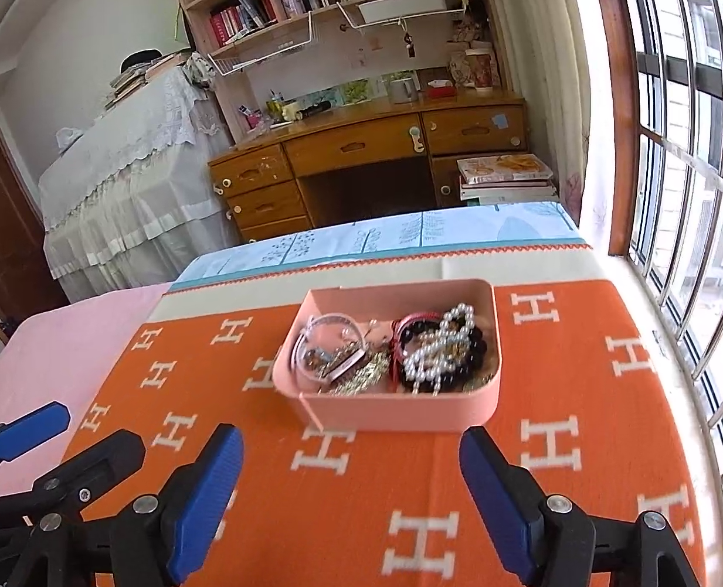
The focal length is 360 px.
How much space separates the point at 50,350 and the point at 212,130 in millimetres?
1124

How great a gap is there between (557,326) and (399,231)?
10.86 inches

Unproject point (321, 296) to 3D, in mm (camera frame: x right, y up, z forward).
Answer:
(-40, -3, 355)

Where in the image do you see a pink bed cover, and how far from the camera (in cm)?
[48,350], 88.2 cm

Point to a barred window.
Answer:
(717, 174)

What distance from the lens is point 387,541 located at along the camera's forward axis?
18.9cm

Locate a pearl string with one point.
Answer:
(438, 350)

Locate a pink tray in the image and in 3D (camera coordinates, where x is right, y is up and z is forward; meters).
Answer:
(394, 411), at (0.024, -0.081, 0.239)

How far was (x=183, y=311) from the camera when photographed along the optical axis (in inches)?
19.66

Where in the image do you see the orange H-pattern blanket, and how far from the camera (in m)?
(365,525), 0.202 m

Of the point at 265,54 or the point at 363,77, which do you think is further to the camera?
the point at 363,77

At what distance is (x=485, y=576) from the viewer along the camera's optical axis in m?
0.154

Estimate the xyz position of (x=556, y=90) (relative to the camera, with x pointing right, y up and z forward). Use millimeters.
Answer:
(427, 465, 619)

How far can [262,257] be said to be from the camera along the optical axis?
567 millimetres

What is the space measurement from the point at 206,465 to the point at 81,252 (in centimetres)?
219.5

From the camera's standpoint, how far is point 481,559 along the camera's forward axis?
0.537 ft

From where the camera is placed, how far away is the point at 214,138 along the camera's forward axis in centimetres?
142.4

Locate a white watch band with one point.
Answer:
[330,329]

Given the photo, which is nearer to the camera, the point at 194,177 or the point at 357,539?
the point at 357,539

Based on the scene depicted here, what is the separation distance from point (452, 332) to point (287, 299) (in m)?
0.225

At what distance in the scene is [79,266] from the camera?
1.660 metres

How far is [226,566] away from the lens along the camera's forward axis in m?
0.191

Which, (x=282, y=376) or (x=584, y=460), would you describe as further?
(x=282, y=376)
